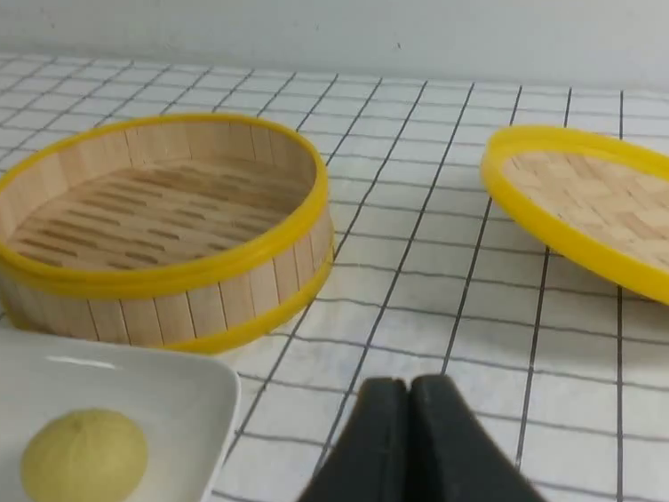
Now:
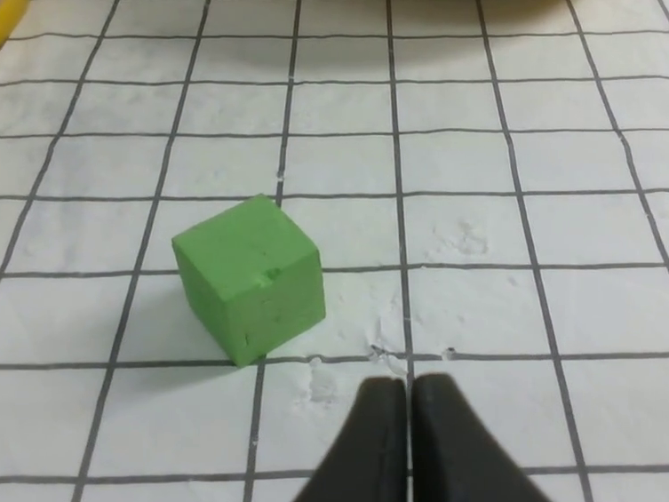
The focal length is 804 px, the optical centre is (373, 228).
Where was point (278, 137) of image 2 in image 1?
[518, 421]
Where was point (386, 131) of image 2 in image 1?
[611, 432]
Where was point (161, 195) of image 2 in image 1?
hidden
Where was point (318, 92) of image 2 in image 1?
[554, 384]
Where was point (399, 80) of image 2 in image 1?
[625, 382]
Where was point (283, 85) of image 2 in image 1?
[525, 372]
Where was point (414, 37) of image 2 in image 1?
[641, 341]
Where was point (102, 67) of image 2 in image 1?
[383, 335]
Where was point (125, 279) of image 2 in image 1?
out of view
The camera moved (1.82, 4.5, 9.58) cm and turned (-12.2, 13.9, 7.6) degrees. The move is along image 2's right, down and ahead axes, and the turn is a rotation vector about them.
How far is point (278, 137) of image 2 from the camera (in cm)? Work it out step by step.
In image 1: (518, 421)
Lens distortion: small
Corrected for the turn = (518, 421) rotated by (12.2, -13.9, -7.6) degrees = (332, 237)
Parallax in y = 237 − 137 = 100 px
Pixels from centre = 237 − 228 = 9 px
Depth = (focal length × move down − pixels from centre × move ahead) / parallax = (804 × 4.5 − 9 × 9.58) / 100 = (3618 − 86.22) / 100 = 3531.78 / 100 = 35.3 cm
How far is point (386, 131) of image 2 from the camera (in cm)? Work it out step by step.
In image 1: (611, 432)
Lens distortion: small
Corrected for the turn = (611, 432) rotated by (12.2, -13.9, -7.6) degrees = (418, 233)
Parallax in y = 233 − 131 = 102 px
Pixels from centre = 233 − 228 = 5 px
Depth = (focal length × move down − pixels from centre × move ahead) / parallax = (804 × 4.5 − 5 × 9.58) / 102 = (3618 − 47.9) / 102 = 3570.1 / 102 = 35.0 cm
